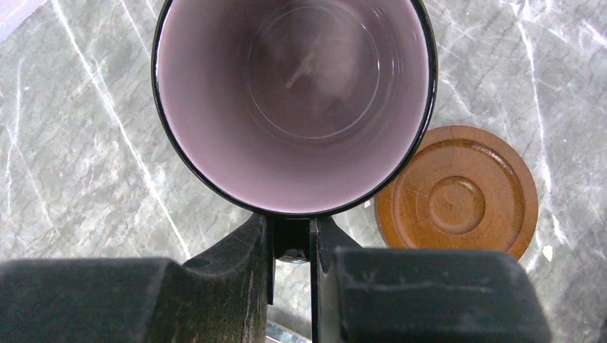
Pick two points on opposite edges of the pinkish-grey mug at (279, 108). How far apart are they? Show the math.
True size ≈ 8.3 cm
Edge pixels: (157, 108), (431, 108)
Apparent size = 431 - 157 = 274 px
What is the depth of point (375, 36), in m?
0.117
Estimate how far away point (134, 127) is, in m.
0.223
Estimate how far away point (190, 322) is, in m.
0.042
